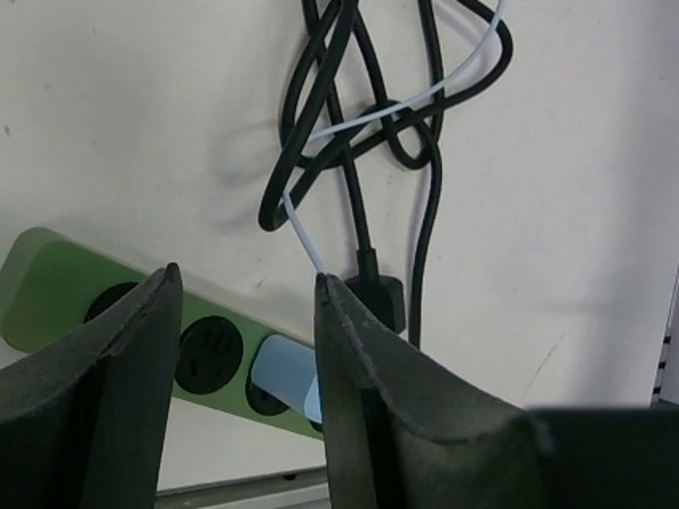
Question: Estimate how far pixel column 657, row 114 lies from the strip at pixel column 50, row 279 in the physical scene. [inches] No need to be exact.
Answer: Straight line: 23 inches.

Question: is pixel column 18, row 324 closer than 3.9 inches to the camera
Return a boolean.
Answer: false

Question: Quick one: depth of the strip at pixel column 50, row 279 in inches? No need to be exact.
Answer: Estimated at 9 inches.

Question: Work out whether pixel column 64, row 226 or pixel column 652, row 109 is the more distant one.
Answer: Pixel column 652, row 109 is further away.

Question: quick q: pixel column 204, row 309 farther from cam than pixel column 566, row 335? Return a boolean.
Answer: false

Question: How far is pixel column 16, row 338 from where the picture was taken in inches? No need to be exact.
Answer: About 9 inches.

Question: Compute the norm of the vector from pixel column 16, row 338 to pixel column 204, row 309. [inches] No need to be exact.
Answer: approx 3 inches

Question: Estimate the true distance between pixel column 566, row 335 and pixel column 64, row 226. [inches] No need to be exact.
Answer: It comes to 18 inches.

